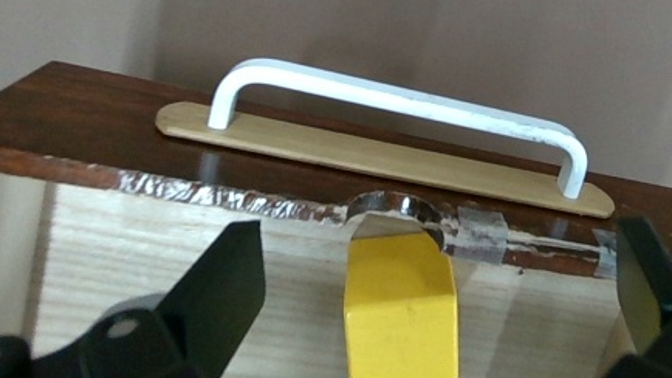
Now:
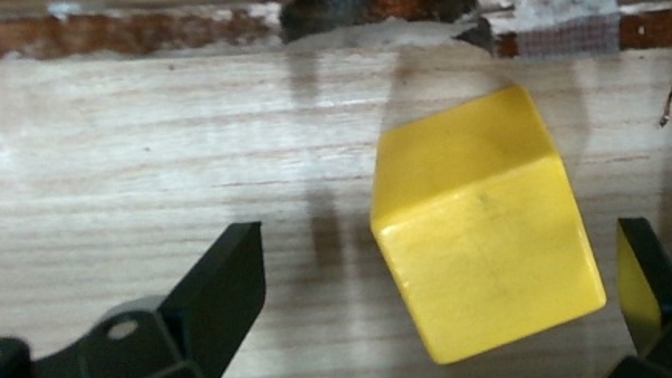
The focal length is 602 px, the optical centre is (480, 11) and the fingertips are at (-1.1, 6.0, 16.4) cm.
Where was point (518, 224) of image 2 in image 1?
[424, 327]
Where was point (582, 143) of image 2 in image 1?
[470, 273]
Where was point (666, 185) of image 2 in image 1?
[513, 309]
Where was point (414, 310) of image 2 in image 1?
[351, 360]
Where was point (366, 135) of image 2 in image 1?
[341, 238]
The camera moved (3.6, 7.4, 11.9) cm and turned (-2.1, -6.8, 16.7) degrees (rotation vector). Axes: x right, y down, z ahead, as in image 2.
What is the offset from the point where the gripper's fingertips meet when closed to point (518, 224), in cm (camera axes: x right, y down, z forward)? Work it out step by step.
Match in image 1: (424, 327)
Lens distortion: small
Corrected for the turn = (424, 327) rotated by (2.1, 6.8, -16.7) degrees = (584, 294)
Parallax in y = 294 − 224 = 70 px
Pixels from centre = 294 − 11 = 283 px
Depth = (focal length × move down − pixels from centre × move ahead) ÷ parallax = (602 × 7.4 − 283 × 11.9) ÷ 70 = (4454.8 − 3367.7) ÷ 70 = 1087.1 ÷ 70 = 15.5 cm
Right of the camera = (x − centre x) × depth ÷ focal length = (518 − 480) × 15.5 ÷ 602 = 1.0 cm
Down from the camera = (y − centre y) × depth ÷ focal length = (224 − 11) × 15.5 ÷ 602 = 5.5 cm
From the fingertips = (right, down, depth) − fingertips = (1.0, 5.5, 15.5) − (-1.1, 6.0, 16.4) = (2.1, -0.5, -0.9) cm
Between the fingers? maybe
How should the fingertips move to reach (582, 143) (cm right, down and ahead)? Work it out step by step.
Match in image 1: (470, 273)
Lens distortion: small
Corrected for the turn = (470, 273) rotated by (2.1, 6.8, -16.7) degrees = (613, 232)
Parallax in y = 232 − 143 = 89 px
Pixels from centre = 232 − 11 = 221 px
Depth = (focal length × move down − pixels from centre × move ahead) ÷ parallax = (602 × 7.4 − 221 × 11.9) ÷ 89 = (4454.8 − 2629.9) ÷ 89 = 1824.9 ÷ 89 = 20.5 cm
Right of the camera = (x − centre x) × depth ÷ focal length = (582 − 480) × 20.5 ÷ 602 = 3.5 cm
Down from the camera = (y − centre y) × depth ÷ focal length = (143 − 11) × 20.5 ÷ 602 = 4.5 cm
From the fingertips = (right, down, depth) − fingertips = (3.5, 4.5, 20.5) − (-1.1, 6.0, 16.4) = (4.6, -1.5, 4.1) cm
Between the fingers? no
